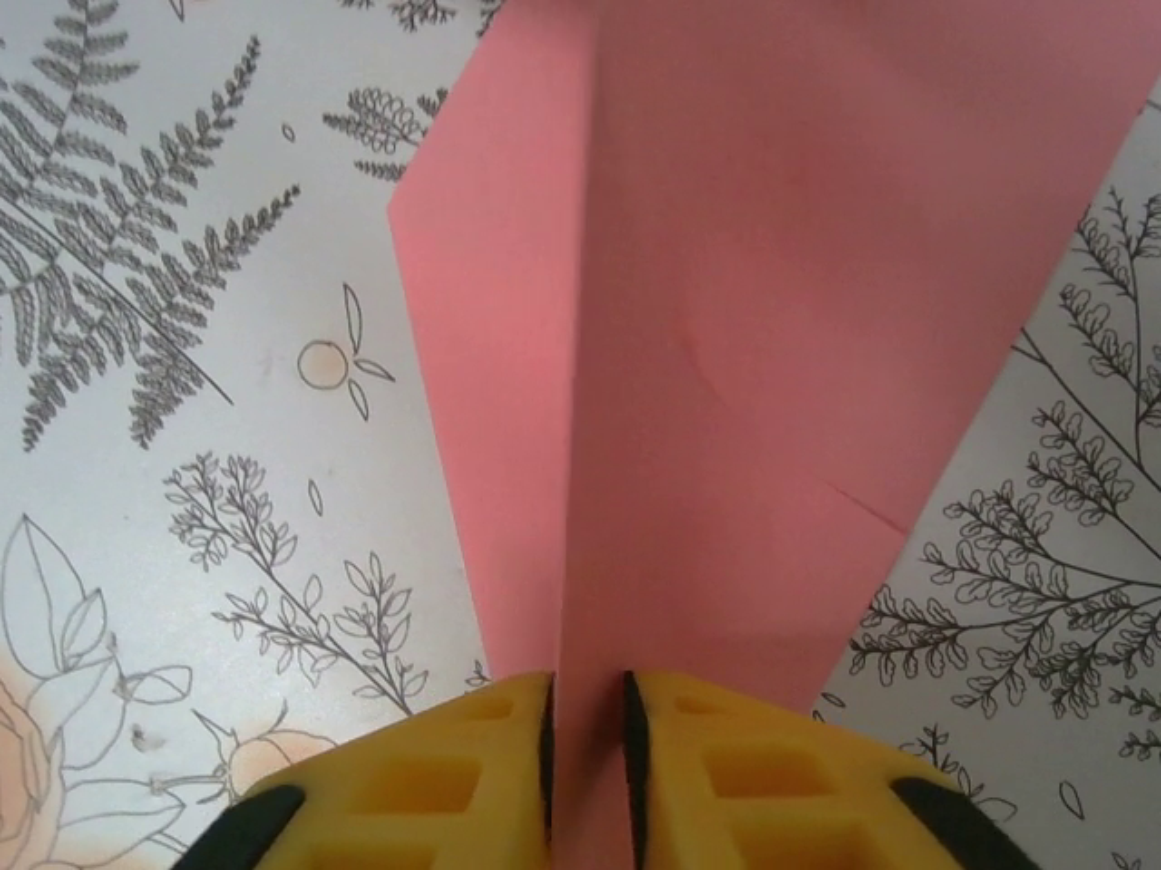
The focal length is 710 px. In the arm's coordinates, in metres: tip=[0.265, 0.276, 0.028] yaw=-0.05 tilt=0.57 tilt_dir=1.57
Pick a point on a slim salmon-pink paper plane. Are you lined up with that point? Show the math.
Slim salmon-pink paper plane: at (728, 252)
Spot straight below the gripper: (596, 686)
Error right in the image ≈ 0.023 m
Error up in the image ≈ 0.066 m
Image right, in the arm's axes = (cos(yaw), sin(yaw)) = (cos(-0.05), sin(-0.05)) = (0.999, -0.050)
Image up, in the arm's axes = (-sin(yaw), cos(yaw)) = (0.050, 0.999)
Move = error right × image right + error up × image up = 0.023 × (0.999, -0.050) + 0.066 × (0.050, 0.999) = (0.026, 0.065) m
New position = tip + move = (0.265, 0.276) + (0.026, 0.065) = (0.291, 0.341) m
Length of the move = √(0.026² + 0.065²) = 0.070 m
Lined up (within 0.02 m)? 0.070 ≥ 0.02, so no
